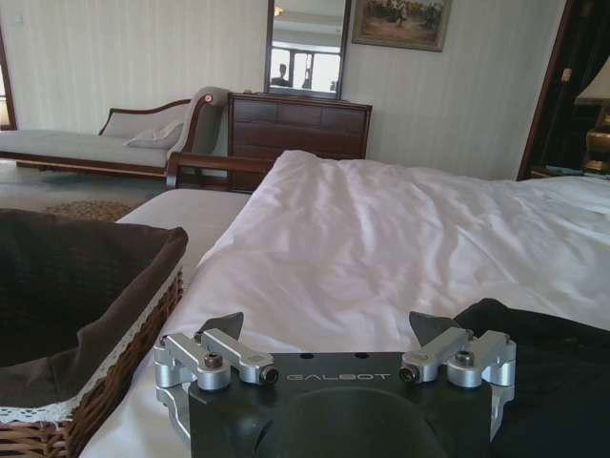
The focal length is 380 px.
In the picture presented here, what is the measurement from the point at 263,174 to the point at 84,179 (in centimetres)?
231.4

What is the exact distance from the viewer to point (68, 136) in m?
3.06

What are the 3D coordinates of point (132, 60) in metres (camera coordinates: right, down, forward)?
(-1.502, -1.495, 3.206)

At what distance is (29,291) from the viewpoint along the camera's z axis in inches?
21.24

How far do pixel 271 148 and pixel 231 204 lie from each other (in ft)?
5.54

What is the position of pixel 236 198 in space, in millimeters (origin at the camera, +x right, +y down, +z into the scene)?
(-282, -143, 1520)

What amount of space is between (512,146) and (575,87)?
2.070 ft

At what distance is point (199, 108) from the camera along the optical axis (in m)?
2.68

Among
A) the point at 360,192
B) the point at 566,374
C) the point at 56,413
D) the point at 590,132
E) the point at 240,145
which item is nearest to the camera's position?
the point at 56,413

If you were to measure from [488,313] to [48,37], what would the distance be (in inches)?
158.35

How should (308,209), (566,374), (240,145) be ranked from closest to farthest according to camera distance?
(566,374), (308,209), (240,145)

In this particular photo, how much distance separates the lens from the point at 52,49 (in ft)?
10.41

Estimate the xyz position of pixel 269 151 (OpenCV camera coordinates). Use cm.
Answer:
(-30.0, -66.7, 301.4)

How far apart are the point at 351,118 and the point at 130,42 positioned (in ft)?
6.55

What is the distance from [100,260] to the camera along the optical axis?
1.722ft

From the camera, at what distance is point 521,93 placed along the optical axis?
3290 mm

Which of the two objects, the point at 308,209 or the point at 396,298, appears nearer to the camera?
the point at 396,298

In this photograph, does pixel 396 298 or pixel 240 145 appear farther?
pixel 240 145

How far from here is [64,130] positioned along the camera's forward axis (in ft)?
11.11

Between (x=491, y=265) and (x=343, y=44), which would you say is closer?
(x=491, y=265)

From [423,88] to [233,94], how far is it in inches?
65.09

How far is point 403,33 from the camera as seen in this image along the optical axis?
10.326ft

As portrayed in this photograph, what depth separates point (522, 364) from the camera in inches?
14.13
